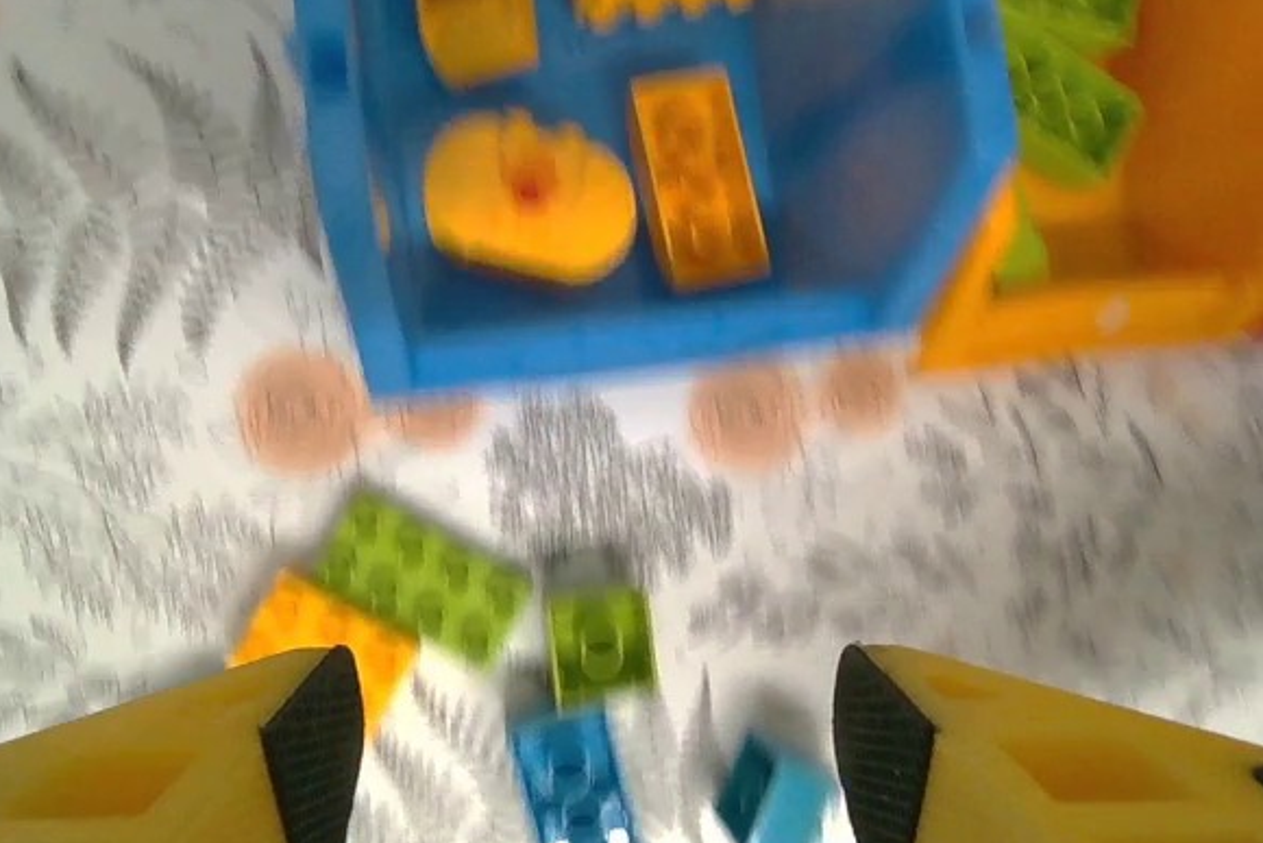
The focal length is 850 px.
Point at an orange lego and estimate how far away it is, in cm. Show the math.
Position in the image: (687, 140)
Edge pixels: (672, 74), (718, 285)
Size in pixels = sqrt((718 - 672)**2 + (285 - 74)**2) = 216 px
Actual size ~ 6.8 cm
Depth = focal length * actual size / size in pixels = 850 * 6.8 / 216 = 26.8 cm
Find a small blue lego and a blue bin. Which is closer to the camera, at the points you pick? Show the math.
Small blue lego: at (575, 793), depth ~ 25.4 cm
Blue bin: at (865, 59), depth ~ 22.5 cm
Depths: 22.5 < 25.4
Closer: blue bin
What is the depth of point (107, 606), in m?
0.26
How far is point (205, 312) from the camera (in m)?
0.27
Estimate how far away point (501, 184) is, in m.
0.25
